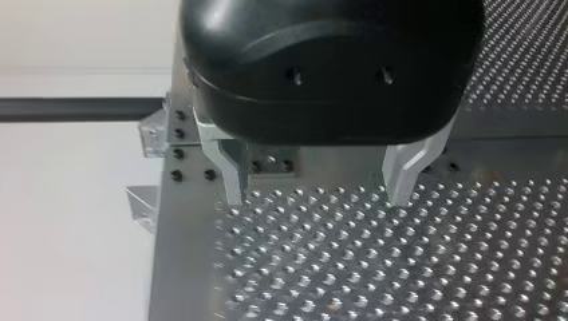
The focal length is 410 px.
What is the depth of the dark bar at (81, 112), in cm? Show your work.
True size: about 2.8 cm
Edge pixels: (81, 98), (81, 121)
Apparent size = 121 - 98 = 23 px
Depth = focal length * true size / apparent size = 410 * 2.8 / 23 = 49.9 cm
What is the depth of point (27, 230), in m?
0.346
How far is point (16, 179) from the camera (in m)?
0.389
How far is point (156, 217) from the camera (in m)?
0.338
